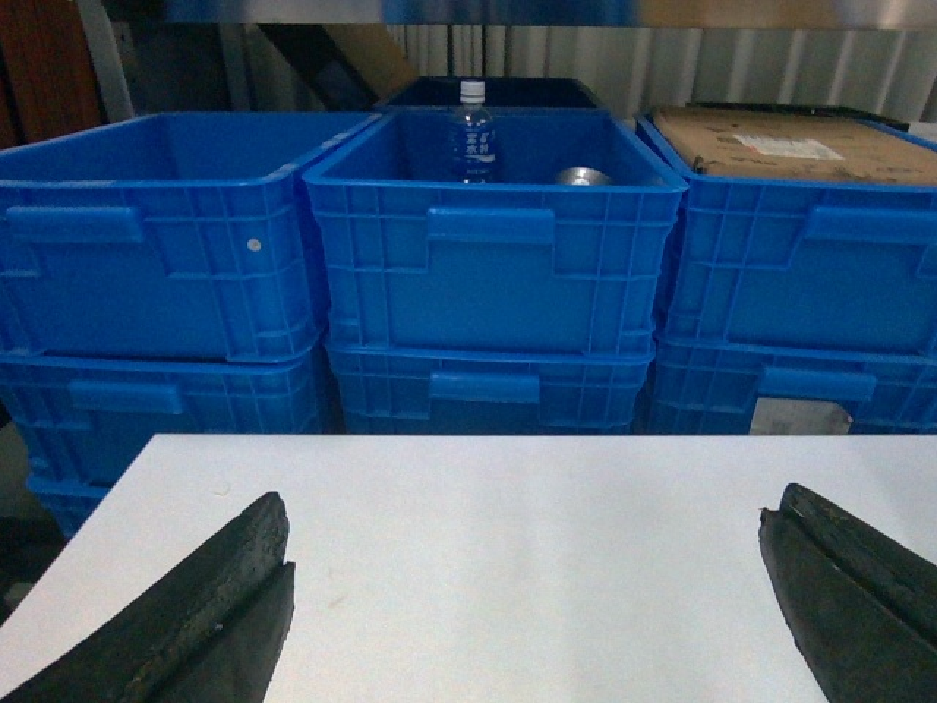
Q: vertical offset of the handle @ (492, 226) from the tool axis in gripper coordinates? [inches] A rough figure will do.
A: 3 inches down
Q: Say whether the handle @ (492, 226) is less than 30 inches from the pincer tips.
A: yep
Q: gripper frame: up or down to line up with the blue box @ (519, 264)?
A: down
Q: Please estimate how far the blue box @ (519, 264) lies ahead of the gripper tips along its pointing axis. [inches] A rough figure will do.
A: 16 inches
